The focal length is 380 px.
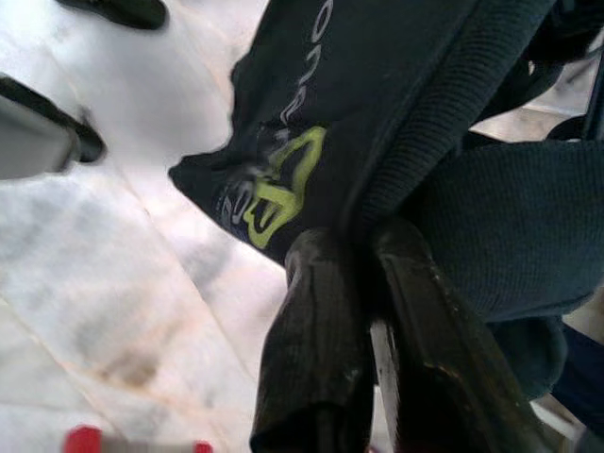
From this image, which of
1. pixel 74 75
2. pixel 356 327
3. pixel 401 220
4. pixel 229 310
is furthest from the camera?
pixel 229 310

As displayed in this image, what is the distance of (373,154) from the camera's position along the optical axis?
0.088 metres

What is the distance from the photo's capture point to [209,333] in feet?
2.910

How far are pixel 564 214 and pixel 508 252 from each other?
1.7 centimetres

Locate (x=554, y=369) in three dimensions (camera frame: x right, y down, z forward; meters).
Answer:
(0.089, 0.052, 0.132)

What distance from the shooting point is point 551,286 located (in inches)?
4.01

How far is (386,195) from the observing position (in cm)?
8.6

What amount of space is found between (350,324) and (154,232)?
78.0 cm

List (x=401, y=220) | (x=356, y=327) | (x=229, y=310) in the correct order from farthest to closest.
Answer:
(x=229, y=310) → (x=401, y=220) → (x=356, y=327)

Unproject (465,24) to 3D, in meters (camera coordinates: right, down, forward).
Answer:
(0.035, -0.042, 0.080)

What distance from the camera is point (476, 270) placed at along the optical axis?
3.83 inches

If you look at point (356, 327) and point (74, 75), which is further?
point (74, 75)

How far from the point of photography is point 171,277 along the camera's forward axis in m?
0.813

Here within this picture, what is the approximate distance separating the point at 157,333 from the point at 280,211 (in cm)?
81.2

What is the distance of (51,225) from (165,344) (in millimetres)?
350

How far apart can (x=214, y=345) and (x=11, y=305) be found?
0.417m

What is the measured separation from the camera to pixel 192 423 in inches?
37.55

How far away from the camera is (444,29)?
0.083m

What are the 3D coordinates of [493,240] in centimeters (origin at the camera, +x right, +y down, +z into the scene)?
(5.0, 0.5, 9.8)

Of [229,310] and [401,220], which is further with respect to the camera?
[229,310]

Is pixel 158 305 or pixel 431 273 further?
pixel 158 305

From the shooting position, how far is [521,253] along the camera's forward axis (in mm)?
98

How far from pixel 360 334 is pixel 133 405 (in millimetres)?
995
